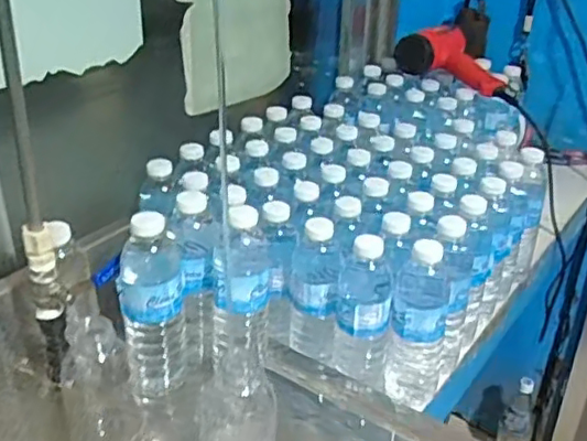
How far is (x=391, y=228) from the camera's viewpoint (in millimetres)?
738

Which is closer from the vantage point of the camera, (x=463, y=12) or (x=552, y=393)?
(x=463, y=12)

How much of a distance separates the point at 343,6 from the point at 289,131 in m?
0.40

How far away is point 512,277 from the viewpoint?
955mm

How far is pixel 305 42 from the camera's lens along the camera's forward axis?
1322mm

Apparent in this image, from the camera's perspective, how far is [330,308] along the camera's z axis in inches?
29.17

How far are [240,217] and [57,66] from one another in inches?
11.16

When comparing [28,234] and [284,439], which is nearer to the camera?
[28,234]

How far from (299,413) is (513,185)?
423mm

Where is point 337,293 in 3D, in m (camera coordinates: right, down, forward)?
(0.049, 0.081, 0.734)

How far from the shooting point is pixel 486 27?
4.514 feet

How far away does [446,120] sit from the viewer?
109.4 cm

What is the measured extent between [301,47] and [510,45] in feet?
1.42

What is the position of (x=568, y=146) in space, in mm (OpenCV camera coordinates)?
(578, -156, 1372)

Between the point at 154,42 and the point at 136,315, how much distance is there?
0.66 meters

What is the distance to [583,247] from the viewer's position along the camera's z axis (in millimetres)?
1365

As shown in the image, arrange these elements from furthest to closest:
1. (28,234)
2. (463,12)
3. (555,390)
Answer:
(555,390), (463,12), (28,234)

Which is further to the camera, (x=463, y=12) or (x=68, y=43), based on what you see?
(x=463, y=12)

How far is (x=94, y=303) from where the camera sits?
743 mm

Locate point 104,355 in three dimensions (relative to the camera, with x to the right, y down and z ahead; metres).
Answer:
(-0.147, 0.105, 0.519)

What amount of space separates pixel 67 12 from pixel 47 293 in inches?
12.32

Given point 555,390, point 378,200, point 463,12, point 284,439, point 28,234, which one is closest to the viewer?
point 28,234

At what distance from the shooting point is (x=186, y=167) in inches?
34.91
